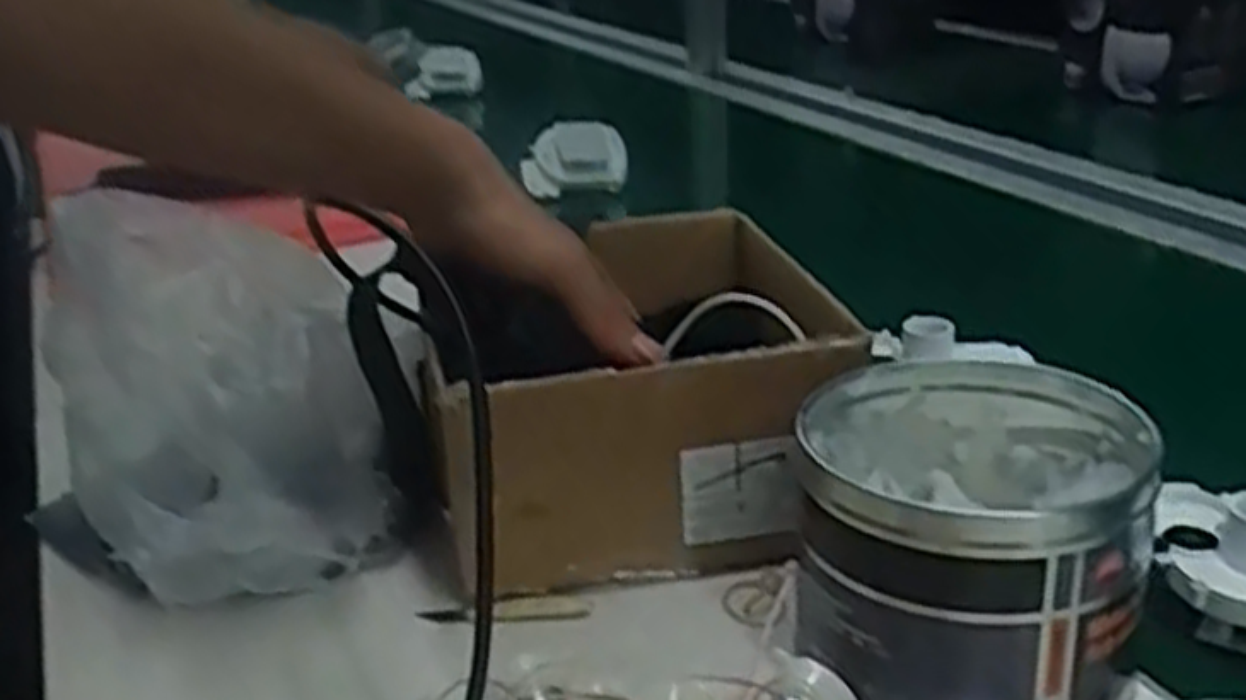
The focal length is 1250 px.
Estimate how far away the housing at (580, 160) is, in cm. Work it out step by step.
Endpoints: (519, 163), (628, 163)
Physical size ≈ 10.9 cm
Size in the image = 628 - 519 = 109 px
Distance = focal length × physical size / size in the image = 1250 × 10.9 / 109 = 125.0 cm
